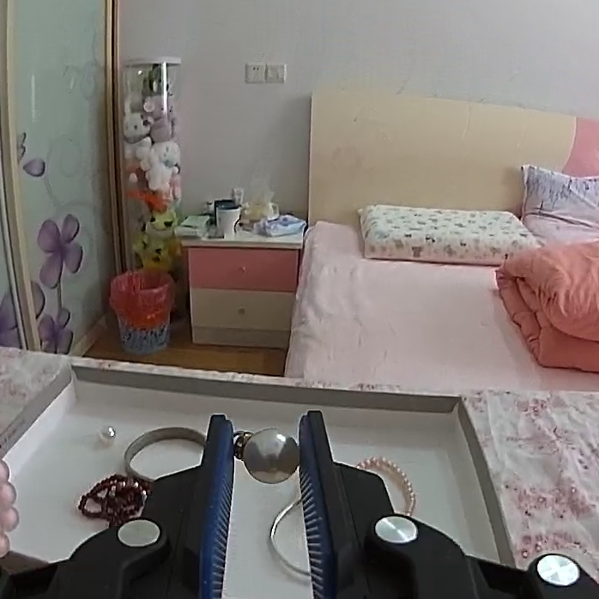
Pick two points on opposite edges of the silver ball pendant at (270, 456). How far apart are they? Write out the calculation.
Physical span ≈ 1.3 cm
Endpoints: (259, 481), (283, 432)
Span in pixels = √((283 - 259)² + (481 - 432)²) = 55 px
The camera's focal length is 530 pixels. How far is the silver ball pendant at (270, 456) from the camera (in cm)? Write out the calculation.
Depth = focal length · physical span / span in pixels = 530 · 1.3 / 55 = 12.5 cm
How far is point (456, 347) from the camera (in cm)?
120.2
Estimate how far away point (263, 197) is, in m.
2.223
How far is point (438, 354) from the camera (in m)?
1.172
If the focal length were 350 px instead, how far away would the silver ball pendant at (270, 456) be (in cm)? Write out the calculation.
Depth = focal length · physical span / span in pixels = 350 · 1.3 / 55 = 8.3 cm
